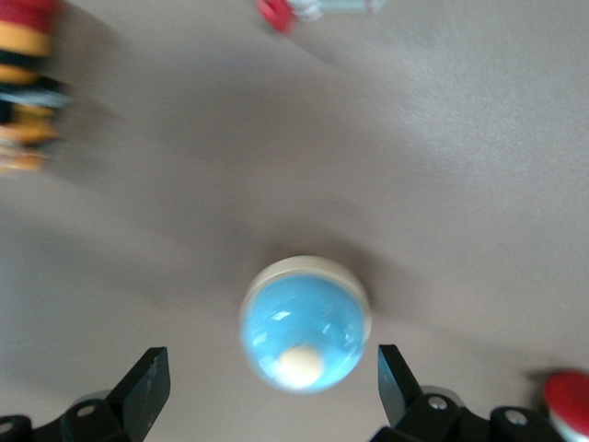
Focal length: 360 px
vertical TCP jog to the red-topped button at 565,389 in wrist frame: 2.4 cm down.
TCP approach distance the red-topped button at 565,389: 0.7 cm.
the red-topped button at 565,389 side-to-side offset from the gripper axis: 14.4 cm to the right.
